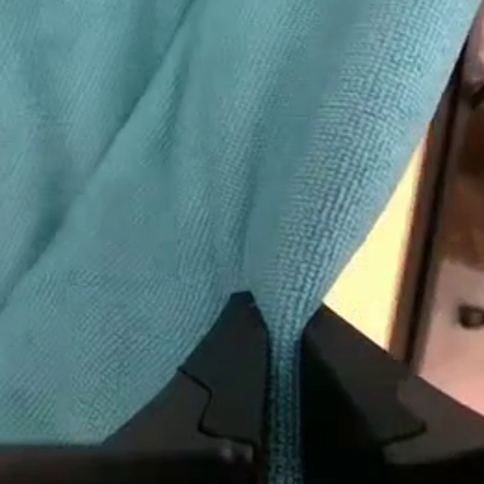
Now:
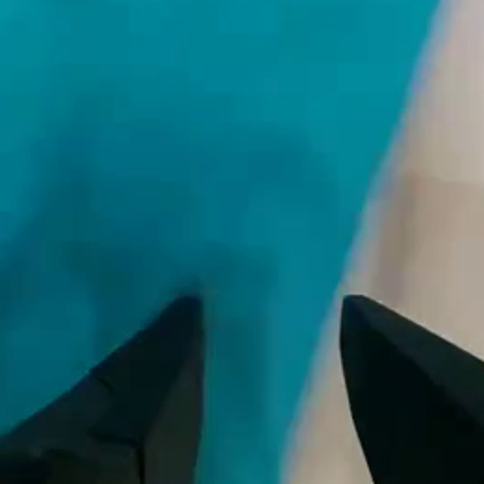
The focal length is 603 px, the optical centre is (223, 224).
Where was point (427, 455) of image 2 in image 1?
on the gripper
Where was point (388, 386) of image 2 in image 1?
on the gripper
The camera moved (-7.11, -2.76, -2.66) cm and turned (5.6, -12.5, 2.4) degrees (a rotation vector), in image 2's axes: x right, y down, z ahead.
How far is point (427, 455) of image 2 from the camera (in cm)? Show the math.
In image 1: it moves with the camera, so can't triangulate
Estimated depth ≈ 7.3 cm
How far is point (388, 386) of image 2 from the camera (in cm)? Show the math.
In image 1: it moves with the camera, so can't triangulate
Estimated depth ≈ 8.4 cm
